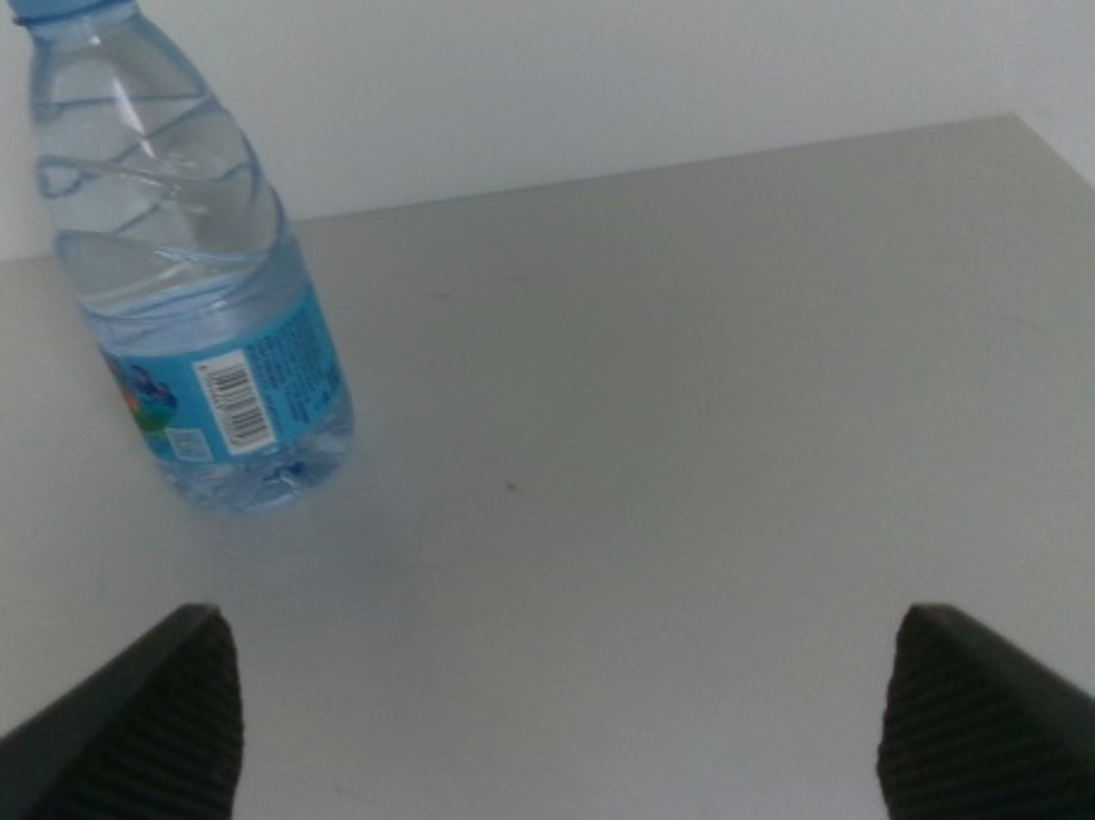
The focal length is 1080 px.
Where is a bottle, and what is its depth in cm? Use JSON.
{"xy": [175, 237], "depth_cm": 30.1}
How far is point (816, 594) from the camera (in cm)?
27.4
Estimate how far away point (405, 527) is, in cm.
32.6
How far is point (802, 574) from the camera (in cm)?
28.1
